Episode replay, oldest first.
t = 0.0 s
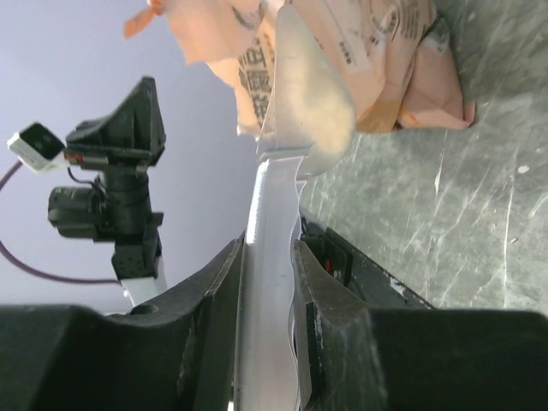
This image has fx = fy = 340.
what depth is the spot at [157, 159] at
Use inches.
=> ~16 inches
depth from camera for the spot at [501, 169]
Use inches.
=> ~10 inches
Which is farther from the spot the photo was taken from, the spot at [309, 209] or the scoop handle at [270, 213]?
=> the spot at [309, 209]
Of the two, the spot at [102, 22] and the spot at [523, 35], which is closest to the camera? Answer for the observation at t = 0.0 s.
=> the spot at [523, 35]
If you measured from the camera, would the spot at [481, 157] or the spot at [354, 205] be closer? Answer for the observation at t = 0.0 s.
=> the spot at [481, 157]
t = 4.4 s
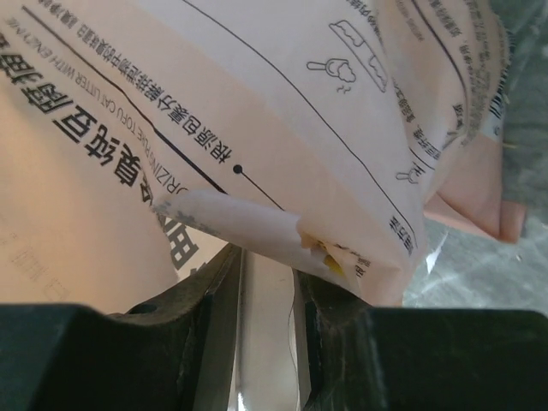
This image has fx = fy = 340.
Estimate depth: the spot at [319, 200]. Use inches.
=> ~4 inches
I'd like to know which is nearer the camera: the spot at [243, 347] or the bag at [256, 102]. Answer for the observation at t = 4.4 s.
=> the bag at [256, 102]
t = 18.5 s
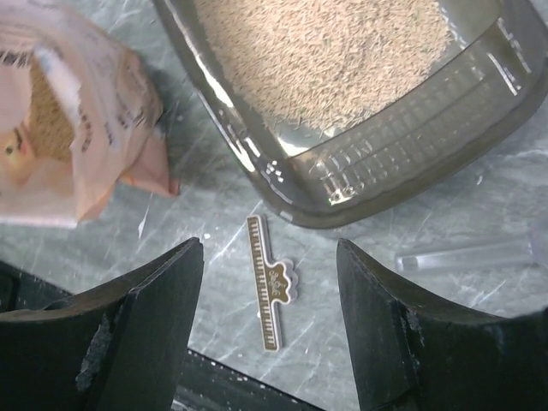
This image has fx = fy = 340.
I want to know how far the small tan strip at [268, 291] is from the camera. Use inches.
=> ~14 inches
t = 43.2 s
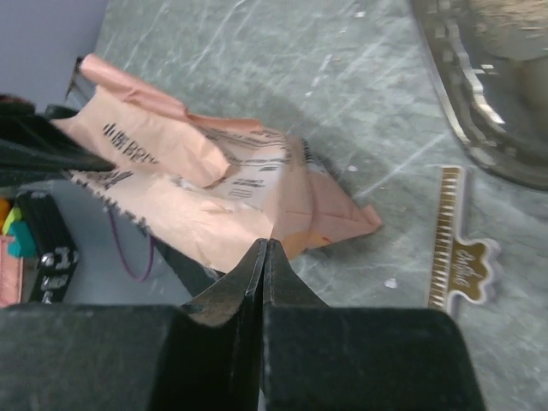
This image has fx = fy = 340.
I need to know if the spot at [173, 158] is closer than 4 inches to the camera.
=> no
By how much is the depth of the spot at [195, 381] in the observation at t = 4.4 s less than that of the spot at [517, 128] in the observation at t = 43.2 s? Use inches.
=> 4 inches
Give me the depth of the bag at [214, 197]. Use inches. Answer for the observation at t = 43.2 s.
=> ~8 inches
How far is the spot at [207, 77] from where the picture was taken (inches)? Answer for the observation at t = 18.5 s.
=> ~11 inches
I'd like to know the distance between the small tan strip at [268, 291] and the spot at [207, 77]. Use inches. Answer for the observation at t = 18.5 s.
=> ~9 inches
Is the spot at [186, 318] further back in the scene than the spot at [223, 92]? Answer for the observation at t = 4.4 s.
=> no
